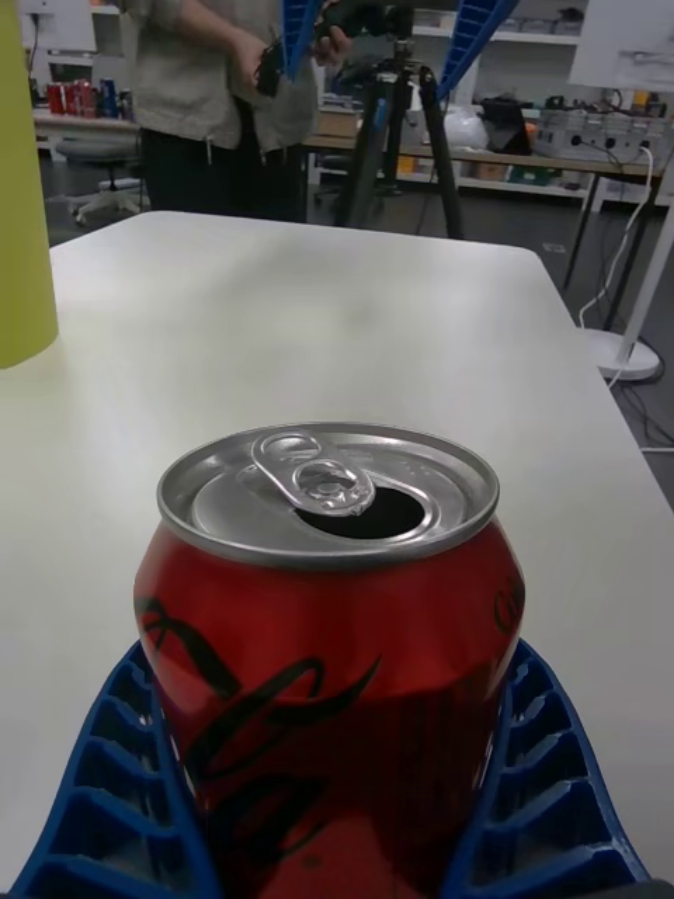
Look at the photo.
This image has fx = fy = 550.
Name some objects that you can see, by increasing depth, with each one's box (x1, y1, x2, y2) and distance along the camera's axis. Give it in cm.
1. white round stand base: [584, 329, 660, 381], 236.0 cm
2. gray office chair: [55, 138, 140, 225], 338.2 cm

